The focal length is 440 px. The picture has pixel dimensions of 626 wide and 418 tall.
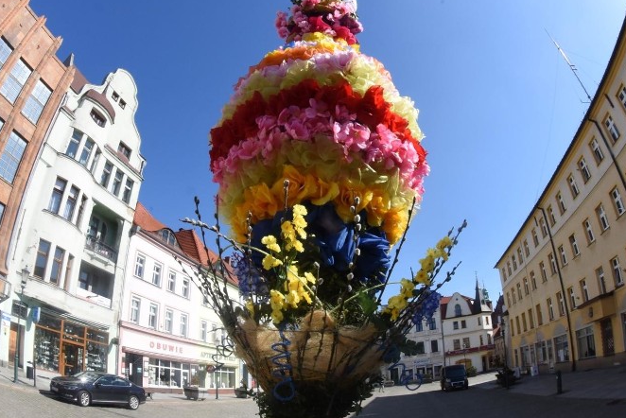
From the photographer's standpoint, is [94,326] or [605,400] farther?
[94,326]

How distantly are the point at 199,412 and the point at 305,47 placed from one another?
16.7 meters

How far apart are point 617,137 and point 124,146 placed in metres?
26.1

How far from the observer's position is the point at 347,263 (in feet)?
6.01

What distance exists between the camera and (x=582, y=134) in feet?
76.4

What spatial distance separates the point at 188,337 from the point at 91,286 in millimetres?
9368

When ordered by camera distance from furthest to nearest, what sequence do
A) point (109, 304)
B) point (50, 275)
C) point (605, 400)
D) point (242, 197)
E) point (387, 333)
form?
point (109, 304)
point (50, 275)
point (605, 400)
point (242, 197)
point (387, 333)

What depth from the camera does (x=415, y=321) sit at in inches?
72.2

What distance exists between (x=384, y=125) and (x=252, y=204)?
0.68 metres

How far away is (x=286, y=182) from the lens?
1693 mm

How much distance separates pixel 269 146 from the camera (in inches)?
72.8

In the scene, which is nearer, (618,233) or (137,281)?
(618,233)

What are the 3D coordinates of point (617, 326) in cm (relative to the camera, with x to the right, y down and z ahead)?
(1480, 573, 2104)

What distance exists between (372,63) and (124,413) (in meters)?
14.6

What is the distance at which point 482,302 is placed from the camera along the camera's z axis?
6262cm

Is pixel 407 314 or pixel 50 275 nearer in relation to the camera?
pixel 407 314

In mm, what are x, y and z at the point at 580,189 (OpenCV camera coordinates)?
(15286, -1114, 24804)

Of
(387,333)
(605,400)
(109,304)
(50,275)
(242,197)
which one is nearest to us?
(387,333)

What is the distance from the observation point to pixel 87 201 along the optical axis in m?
22.1

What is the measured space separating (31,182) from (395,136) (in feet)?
70.4

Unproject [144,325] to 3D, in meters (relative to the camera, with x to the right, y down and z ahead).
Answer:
(-9.85, 6.82, 25.83)

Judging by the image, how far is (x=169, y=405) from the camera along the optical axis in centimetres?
1877

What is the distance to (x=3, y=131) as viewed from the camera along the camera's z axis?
18579 millimetres
